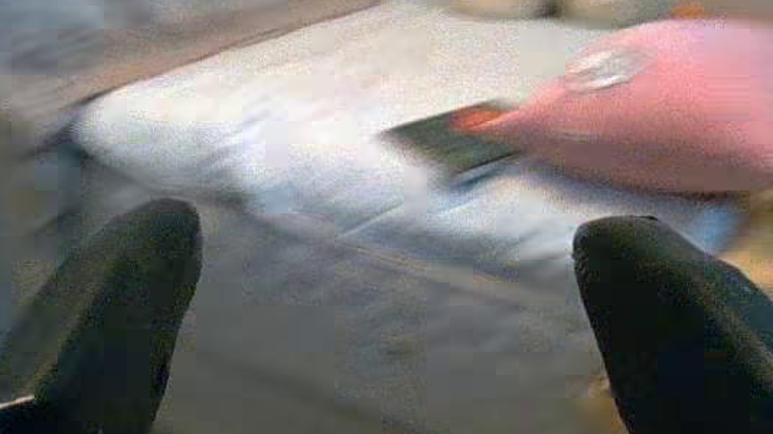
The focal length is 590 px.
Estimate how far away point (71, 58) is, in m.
0.87
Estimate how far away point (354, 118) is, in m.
0.74
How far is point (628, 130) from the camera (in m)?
0.55
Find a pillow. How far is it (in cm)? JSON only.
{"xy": [675, 104], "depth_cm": 52.1}
